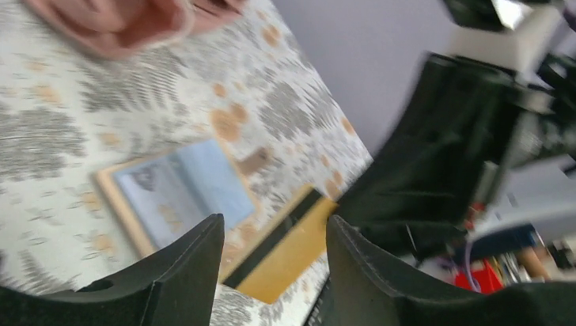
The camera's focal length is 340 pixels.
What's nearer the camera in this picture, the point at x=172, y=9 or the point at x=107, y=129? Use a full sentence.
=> Of the point at x=172, y=9 and the point at x=107, y=129, the one in front from the camera's view is the point at x=107, y=129.
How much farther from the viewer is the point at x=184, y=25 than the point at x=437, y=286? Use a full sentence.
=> Subtracting the depth of the point at x=437, y=286 from that of the point at x=184, y=25 gives 12 inches.
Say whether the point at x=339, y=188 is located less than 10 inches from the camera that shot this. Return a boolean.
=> False
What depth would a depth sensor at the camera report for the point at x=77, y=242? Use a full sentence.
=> The z-distance from the camera to the point at x=77, y=242 is 9 inches.
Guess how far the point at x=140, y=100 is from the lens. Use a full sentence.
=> The point at x=140, y=100 has a depth from the camera of 13 inches.
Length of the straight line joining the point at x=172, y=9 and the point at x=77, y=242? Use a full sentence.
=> The point at x=172, y=9 and the point at x=77, y=242 are 10 inches apart.
